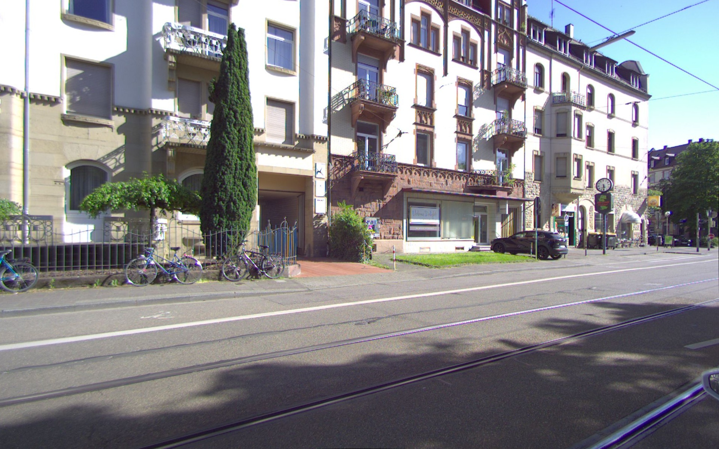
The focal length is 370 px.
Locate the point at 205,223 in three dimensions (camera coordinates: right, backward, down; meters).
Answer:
(-4.60, -10.84, -0.11)

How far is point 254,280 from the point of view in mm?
10321

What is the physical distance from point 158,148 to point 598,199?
26.9 m

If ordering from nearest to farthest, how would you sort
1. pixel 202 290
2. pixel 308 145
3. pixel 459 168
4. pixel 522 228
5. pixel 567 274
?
pixel 202 290 → pixel 567 274 → pixel 308 145 → pixel 459 168 → pixel 522 228

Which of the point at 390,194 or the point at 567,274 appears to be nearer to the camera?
the point at 567,274

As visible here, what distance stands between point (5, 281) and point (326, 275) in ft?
24.9

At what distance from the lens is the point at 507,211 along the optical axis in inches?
1070

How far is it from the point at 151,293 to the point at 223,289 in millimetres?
1486

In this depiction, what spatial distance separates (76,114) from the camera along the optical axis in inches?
528

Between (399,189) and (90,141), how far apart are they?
14.5m

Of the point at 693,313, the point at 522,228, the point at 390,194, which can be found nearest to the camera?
the point at 693,313

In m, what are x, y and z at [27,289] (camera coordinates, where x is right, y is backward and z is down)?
(-7.27, -8.00, 1.29)

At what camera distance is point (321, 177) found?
1844 centimetres

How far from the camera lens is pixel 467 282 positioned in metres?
10.9

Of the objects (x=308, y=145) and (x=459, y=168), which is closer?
(x=308, y=145)

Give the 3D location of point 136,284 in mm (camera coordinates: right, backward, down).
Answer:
(-5387, -8814, 1330)

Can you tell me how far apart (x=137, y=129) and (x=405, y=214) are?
1373 cm

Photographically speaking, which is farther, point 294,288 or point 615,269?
point 615,269

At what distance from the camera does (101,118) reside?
13.8 m

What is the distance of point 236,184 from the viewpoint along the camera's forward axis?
1103 cm

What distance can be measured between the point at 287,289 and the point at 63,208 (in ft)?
33.1

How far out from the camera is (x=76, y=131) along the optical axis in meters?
13.5

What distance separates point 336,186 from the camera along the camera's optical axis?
1918cm
